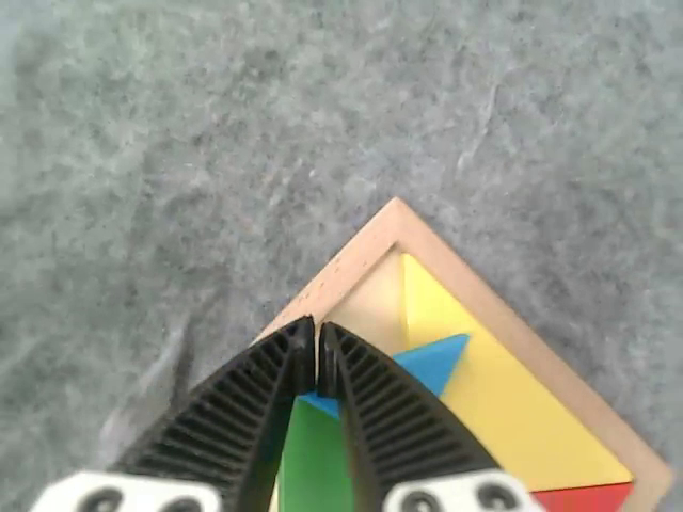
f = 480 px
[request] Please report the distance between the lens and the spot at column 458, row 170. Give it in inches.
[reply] about 6.1 in
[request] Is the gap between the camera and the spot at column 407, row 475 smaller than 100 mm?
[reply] yep
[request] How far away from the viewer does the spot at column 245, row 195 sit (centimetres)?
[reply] about 14.7 cm
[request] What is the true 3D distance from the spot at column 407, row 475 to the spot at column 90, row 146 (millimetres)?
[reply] about 125 mm
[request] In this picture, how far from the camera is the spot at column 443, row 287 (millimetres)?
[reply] about 143 mm
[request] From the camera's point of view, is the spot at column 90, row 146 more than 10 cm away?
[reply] yep
